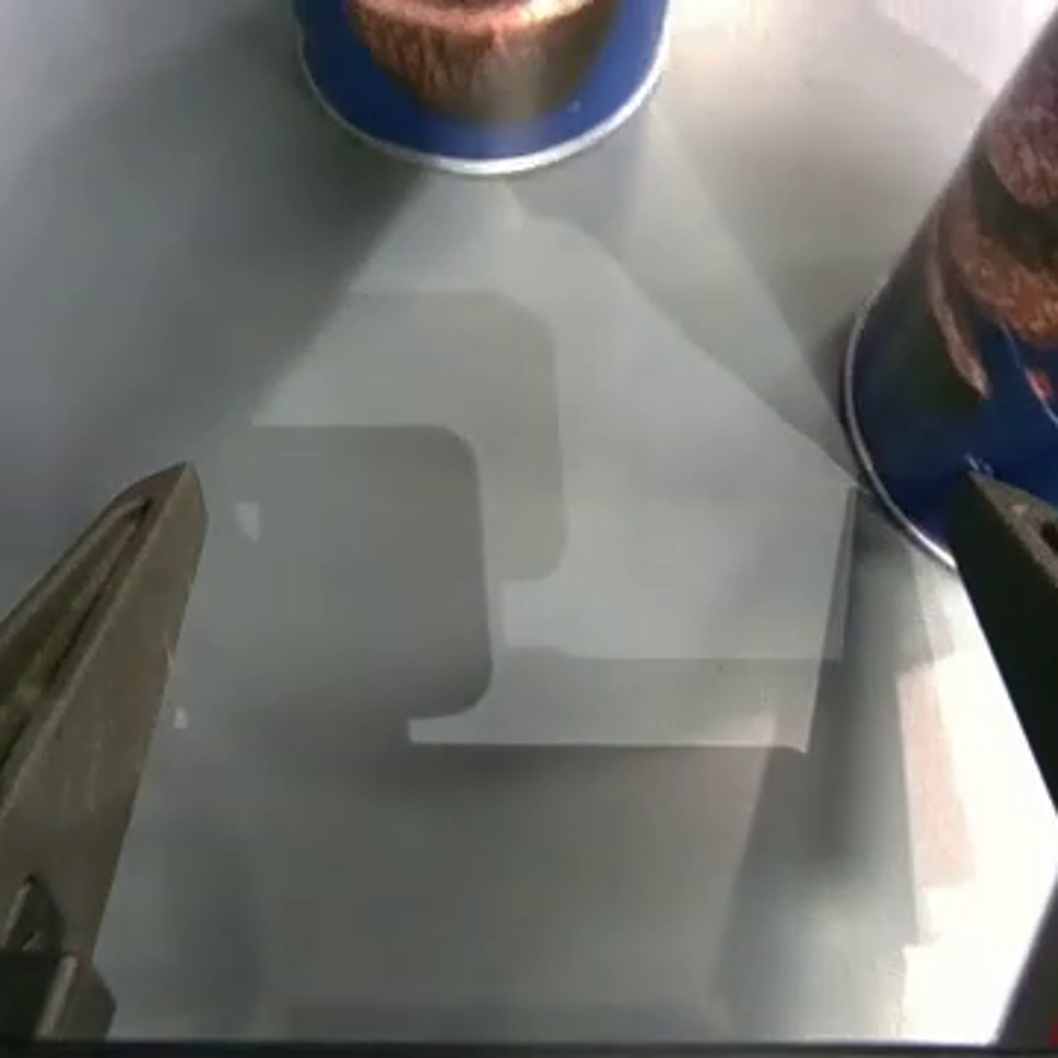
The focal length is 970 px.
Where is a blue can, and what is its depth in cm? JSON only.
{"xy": [483, 86], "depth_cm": 15.1}
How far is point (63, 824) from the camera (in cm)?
8.5
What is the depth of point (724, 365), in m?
0.160
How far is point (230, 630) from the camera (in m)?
0.149
